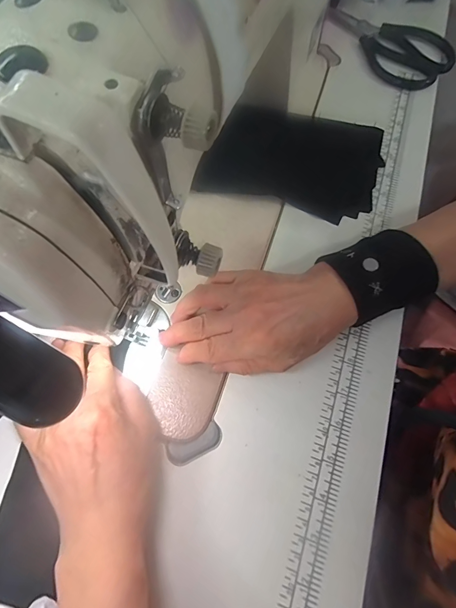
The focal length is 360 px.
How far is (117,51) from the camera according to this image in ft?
0.39

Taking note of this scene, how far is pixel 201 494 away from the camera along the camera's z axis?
272mm

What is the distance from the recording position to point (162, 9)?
0.426ft

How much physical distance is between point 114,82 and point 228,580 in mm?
296

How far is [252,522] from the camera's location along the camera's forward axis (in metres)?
0.27

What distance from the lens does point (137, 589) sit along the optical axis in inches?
8.75

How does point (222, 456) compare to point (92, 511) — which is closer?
point (92, 511)

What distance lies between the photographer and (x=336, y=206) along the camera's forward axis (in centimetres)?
35.3

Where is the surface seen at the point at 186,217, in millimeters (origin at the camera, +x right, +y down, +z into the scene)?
(-41, -86, 340)

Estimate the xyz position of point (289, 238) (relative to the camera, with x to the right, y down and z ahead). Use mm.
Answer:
(60, -65, 347)

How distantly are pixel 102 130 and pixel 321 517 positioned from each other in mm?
282

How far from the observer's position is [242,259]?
337mm

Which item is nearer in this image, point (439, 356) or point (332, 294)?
point (332, 294)

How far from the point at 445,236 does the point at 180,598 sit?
1.071 ft

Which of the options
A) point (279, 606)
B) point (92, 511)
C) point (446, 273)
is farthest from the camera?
point (446, 273)

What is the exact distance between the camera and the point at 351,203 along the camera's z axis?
13.84 inches

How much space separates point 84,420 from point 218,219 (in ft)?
0.69

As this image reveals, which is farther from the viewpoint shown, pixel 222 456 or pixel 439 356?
pixel 439 356

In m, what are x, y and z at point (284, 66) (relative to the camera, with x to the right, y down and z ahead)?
(0.051, -0.215, 0.306)

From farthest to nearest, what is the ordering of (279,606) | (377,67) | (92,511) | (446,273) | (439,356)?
1. (439,356)
2. (377,67)
3. (446,273)
4. (279,606)
5. (92,511)

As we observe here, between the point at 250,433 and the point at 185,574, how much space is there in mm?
97

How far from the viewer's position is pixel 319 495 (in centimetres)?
27.5

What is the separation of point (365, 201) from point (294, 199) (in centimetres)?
7.0
